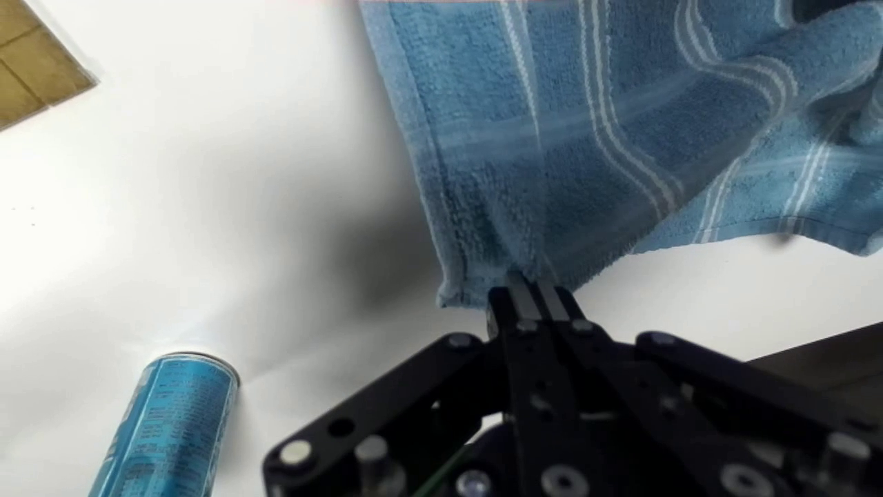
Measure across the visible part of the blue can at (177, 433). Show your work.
Physical size ≈ 6.2 cm
Opposite edges: (122, 419), (221, 444)
Apparent size = sqrt((221 - 122)^2 + (444 - 419)^2) = 102 px
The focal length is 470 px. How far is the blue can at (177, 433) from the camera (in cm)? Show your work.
Depth = focal length * physical size / apparent size = 470 * 6.2 / 102 = 28.6 cm
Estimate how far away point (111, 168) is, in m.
0.243
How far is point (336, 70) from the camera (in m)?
0.225
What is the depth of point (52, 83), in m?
0.213
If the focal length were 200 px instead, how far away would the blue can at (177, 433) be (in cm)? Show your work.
Depth = focal length * physical size / apparent size = 200 * 6.2 / 102 = 12.2 cm
